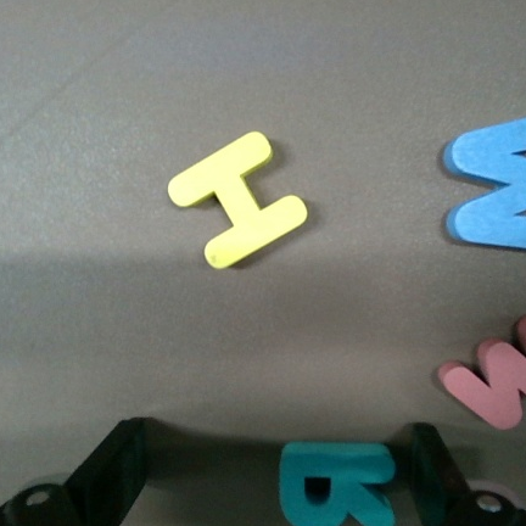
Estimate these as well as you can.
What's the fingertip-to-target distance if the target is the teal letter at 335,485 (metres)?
0.034 metres
